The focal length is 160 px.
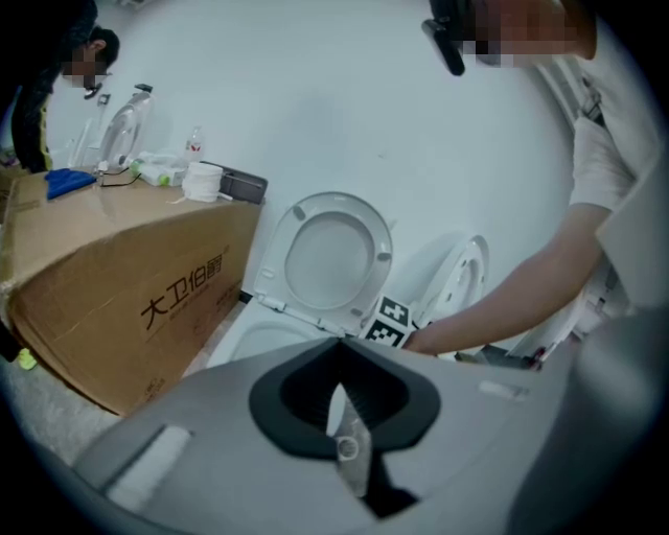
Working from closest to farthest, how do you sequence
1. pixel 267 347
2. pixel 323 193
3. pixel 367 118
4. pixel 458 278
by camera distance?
pixel 323 193, pixel 267 347, pixel 367 118, pixel 458 278

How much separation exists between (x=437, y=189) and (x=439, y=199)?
0.049 m

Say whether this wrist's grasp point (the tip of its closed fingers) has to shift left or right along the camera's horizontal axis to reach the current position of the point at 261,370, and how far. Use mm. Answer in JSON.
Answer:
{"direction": "left", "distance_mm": 44}

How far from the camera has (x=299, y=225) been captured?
0.423 m

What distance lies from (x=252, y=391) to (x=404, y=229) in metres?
0.817

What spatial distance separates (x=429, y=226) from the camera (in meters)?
0.734

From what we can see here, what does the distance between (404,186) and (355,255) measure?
46.8 cm

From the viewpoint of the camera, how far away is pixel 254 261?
805 mm

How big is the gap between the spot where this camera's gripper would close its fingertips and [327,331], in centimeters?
47.2

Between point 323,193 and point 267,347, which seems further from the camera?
point 267,347

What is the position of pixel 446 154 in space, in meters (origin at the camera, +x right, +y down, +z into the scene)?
(0.543, -0.543, 0.592)

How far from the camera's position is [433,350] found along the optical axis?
0.222m

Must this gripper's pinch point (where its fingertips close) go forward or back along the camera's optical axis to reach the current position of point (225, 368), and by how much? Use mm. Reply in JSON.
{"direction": "back", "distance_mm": 50}

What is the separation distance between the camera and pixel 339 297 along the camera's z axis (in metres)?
0.497

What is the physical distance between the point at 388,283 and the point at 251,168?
0.919m

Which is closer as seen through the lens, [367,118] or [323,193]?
[323,193]

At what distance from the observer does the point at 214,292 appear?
55.7 cm

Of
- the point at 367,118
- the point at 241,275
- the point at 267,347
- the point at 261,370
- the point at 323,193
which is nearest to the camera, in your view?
the point at 261,370

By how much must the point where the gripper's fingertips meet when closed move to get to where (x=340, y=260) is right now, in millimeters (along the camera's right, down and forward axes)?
(2, -63, 360)

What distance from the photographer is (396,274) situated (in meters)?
0.835

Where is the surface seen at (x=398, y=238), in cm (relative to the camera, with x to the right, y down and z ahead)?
(31.2, -12.7, 76.0)

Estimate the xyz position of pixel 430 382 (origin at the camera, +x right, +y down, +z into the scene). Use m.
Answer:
(0.039, 0.050, 0.051)

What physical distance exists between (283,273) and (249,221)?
13.99 inches

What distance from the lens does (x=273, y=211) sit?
2.313ft

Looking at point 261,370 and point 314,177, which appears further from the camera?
point 314,177

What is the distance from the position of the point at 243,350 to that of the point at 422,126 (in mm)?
1155

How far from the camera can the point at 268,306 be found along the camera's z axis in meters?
0.503
